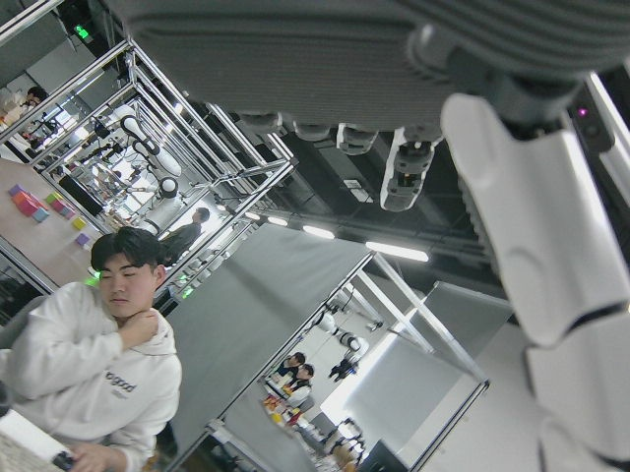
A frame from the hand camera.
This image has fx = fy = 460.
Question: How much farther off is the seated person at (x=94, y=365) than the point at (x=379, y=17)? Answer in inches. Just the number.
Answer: 47.7

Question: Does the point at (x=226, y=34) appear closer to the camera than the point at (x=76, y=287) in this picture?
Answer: yes

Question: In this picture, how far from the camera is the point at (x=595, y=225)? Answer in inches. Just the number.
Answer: 2.9

